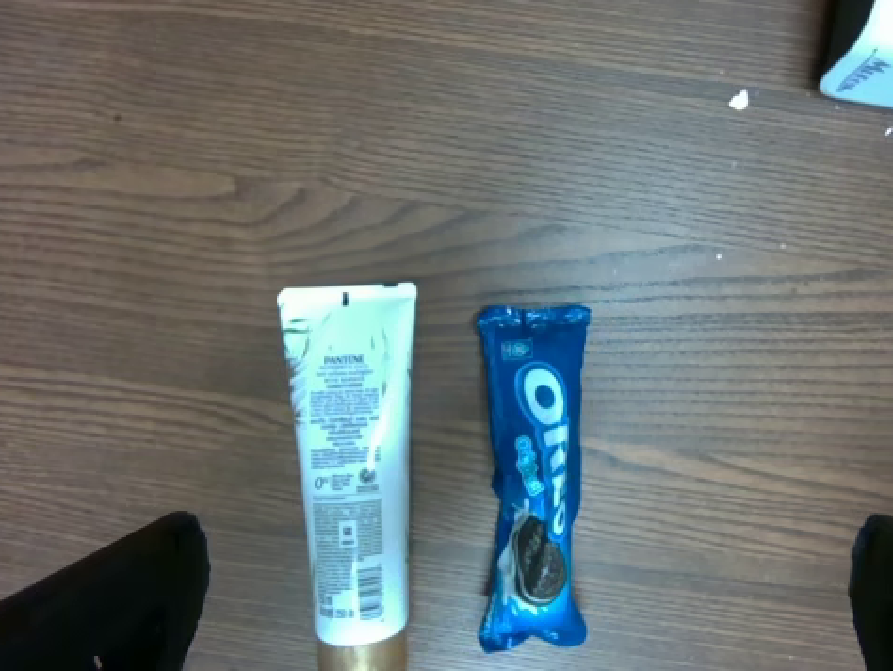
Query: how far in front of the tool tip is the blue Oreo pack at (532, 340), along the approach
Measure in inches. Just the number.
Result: 8.8
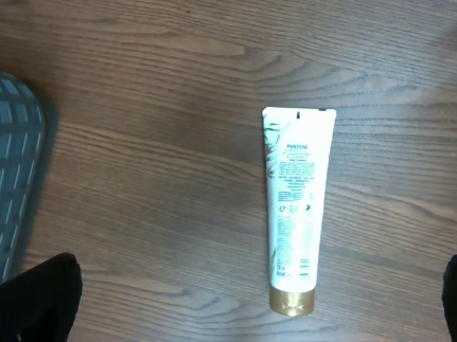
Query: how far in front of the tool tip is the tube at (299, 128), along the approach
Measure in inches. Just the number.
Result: 10.6
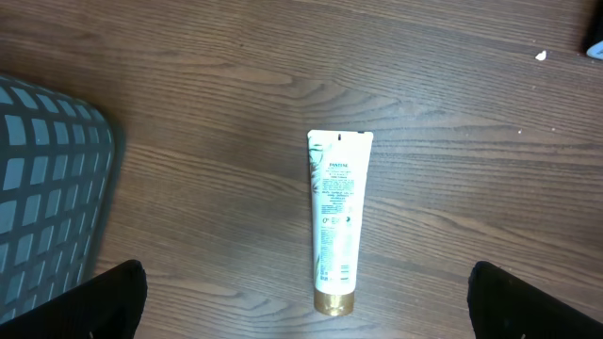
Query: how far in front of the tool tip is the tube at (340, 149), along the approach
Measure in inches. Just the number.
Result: 10.6
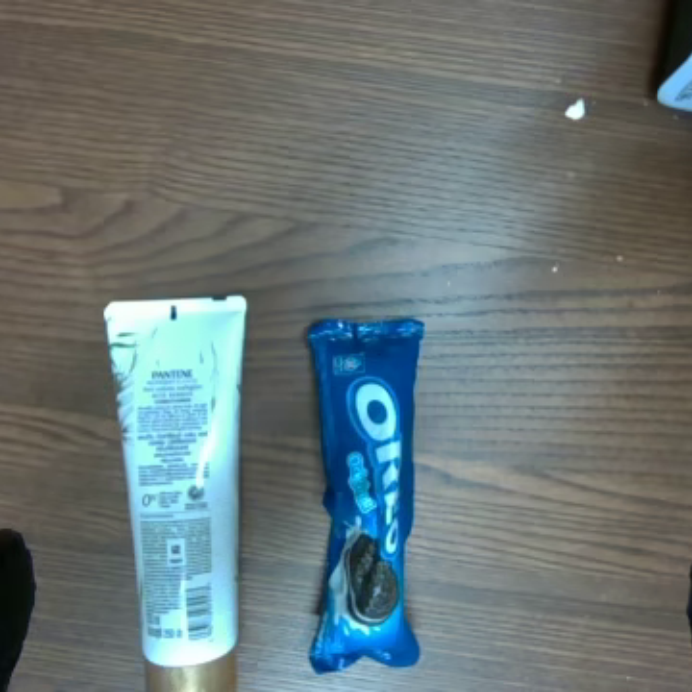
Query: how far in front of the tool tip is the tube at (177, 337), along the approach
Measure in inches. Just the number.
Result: 9.3
